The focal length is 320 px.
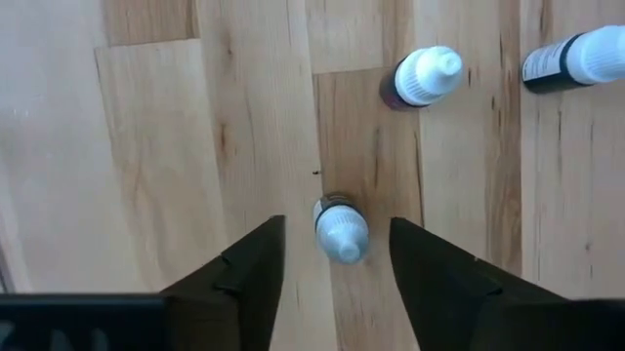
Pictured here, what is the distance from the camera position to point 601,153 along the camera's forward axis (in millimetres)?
138

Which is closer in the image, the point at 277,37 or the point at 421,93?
the point at 421,93

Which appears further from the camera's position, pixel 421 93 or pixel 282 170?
pixel 282 170

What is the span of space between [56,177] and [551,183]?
21.6 centimetres

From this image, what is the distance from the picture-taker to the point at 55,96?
12.9 centimetres

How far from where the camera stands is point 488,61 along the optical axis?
132 millimetres

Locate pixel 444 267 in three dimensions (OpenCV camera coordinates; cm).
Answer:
(3.0, 2.1, 7.2)

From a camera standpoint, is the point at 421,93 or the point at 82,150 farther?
the point at 82,150

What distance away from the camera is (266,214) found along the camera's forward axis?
0.453 ft

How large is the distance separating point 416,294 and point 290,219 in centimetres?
6.6

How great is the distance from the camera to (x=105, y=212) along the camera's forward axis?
0.137 m

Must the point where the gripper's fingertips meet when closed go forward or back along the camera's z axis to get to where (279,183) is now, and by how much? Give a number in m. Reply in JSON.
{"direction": "forward", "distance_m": 0.027}

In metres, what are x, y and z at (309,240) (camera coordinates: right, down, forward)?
(-0.003, 0.028, 0.140)

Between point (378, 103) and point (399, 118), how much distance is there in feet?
0.037

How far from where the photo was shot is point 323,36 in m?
0.129

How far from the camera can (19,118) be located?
13.0 centimetres

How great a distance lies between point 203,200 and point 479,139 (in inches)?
4.82

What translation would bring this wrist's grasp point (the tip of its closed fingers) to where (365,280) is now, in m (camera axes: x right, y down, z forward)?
(0.013, 0.027, 0.034)

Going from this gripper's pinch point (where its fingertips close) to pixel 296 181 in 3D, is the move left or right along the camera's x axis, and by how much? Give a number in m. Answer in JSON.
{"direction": "left", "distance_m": 0.018}

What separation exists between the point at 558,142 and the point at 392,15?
0.300ft

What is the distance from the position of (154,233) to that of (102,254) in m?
0.026

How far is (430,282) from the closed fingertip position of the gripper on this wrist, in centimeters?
3.6

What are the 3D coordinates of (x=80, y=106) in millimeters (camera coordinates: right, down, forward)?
(-98, -30, 130)

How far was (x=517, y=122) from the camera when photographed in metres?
0.136

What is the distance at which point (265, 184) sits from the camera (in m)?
0.136
